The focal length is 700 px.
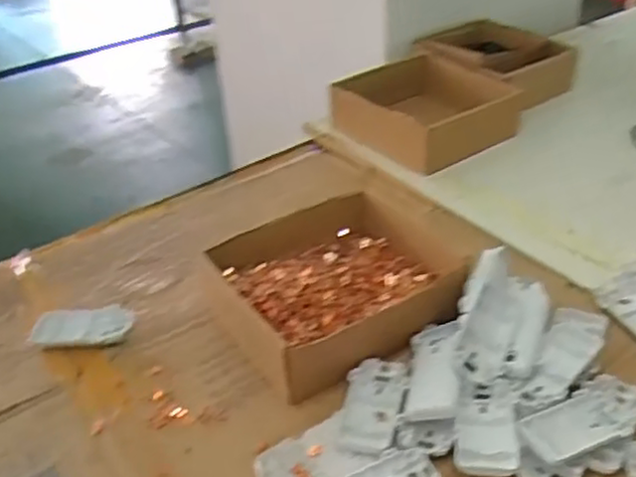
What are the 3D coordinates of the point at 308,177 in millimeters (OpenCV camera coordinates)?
(-12, -80, 913)

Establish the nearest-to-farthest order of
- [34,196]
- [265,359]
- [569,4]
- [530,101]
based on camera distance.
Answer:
1. [265,359]
2. [530,101]
3. [569,4]
4. [34,196]

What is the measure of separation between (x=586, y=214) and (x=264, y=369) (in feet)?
1.405

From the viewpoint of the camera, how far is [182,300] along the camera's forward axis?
725 millimetres

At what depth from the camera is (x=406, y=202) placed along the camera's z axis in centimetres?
83.9

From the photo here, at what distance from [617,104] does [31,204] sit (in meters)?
1.775

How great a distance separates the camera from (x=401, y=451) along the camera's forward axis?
55.0 cm

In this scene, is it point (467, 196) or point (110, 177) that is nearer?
point (467, 196)

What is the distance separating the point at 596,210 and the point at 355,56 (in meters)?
0.610

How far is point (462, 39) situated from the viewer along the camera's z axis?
45.44 inches

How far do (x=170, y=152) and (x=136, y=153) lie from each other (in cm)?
11.0

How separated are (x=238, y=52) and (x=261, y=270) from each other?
2.612 feet

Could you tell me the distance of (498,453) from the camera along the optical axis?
523mm

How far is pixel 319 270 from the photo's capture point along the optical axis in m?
0.681

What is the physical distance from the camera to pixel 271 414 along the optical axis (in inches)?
23.55

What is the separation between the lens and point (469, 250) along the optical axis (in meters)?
0.734

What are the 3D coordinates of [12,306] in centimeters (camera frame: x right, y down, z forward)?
(-31.8, 7.1, 73.5)

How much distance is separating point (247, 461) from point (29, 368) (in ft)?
0.792

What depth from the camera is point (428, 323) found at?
25.36 inches

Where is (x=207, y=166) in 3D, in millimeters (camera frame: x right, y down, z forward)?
(-369, -240, 2342)

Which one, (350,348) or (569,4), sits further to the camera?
(569,4)

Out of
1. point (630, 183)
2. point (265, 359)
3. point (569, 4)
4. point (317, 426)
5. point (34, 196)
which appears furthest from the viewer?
point (34, 196)

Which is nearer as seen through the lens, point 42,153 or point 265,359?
point 265,359
